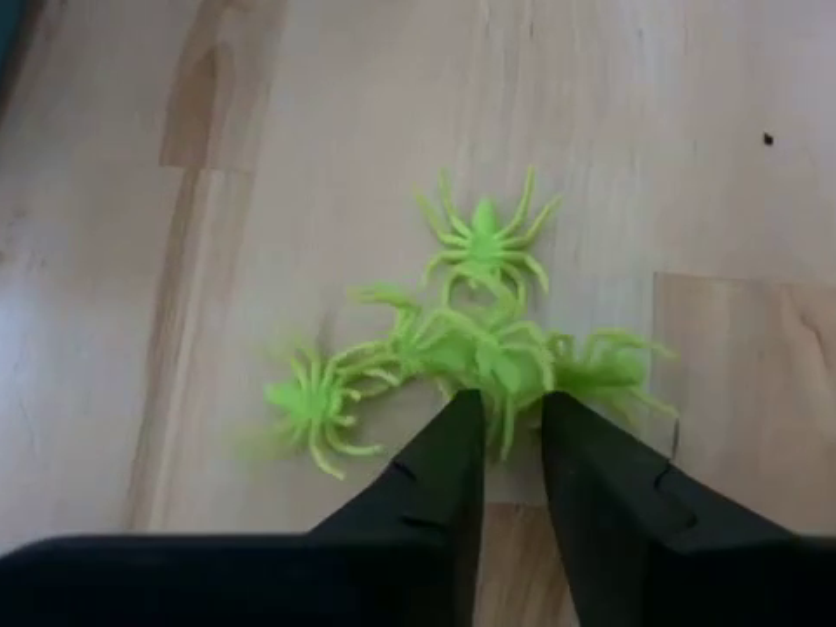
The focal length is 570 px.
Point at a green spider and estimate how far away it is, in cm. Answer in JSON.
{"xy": [309, 397], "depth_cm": 11.2}
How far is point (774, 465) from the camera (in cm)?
10.7
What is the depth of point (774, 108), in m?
0.123
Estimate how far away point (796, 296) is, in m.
0.113
